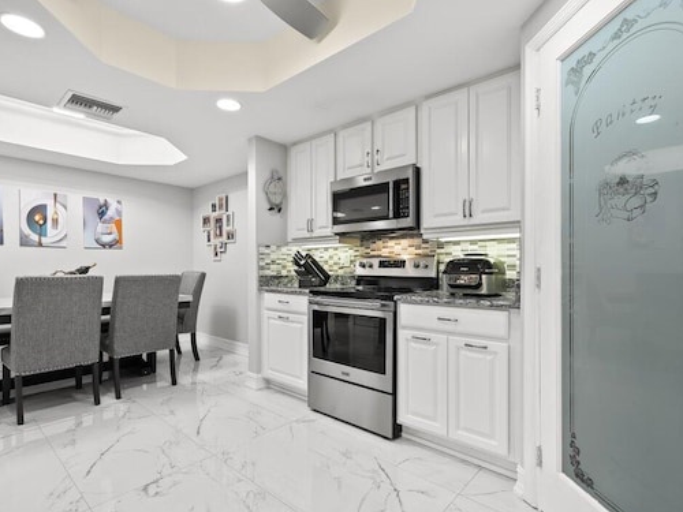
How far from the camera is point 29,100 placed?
8.79 ft

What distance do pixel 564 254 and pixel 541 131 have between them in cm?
57

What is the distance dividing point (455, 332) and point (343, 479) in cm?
96

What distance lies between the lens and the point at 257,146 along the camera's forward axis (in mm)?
3345

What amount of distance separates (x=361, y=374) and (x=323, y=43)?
2.04 metres

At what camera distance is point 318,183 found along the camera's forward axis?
3240 millimetres

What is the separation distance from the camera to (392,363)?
2278 mm

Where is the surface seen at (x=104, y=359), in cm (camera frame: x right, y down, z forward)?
(-237, 104, 361)

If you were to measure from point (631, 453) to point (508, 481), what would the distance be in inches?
32.4

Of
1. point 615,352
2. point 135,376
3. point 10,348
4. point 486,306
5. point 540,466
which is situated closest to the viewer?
point 615,352

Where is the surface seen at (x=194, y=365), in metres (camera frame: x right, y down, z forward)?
(-1.63, 1.22, 4.00)

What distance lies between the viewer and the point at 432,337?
2.11 metres

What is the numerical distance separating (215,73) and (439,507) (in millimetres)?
2826

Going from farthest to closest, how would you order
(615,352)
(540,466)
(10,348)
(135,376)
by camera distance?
(135,376) → (10,348) → (540,466) → (615,352)

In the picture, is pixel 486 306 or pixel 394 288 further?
pixel 394 288

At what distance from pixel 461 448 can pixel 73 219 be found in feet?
15.8

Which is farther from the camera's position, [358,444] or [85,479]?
[358,444]

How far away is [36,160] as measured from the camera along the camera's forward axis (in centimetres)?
410

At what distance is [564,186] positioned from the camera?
1.53 m

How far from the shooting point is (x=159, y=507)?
5.17 feet

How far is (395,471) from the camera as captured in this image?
1906 millimetres

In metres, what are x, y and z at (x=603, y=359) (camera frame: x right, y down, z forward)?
(0.95, 0.38, 1.33)

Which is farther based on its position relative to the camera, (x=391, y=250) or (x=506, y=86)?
(x=391, y=250)
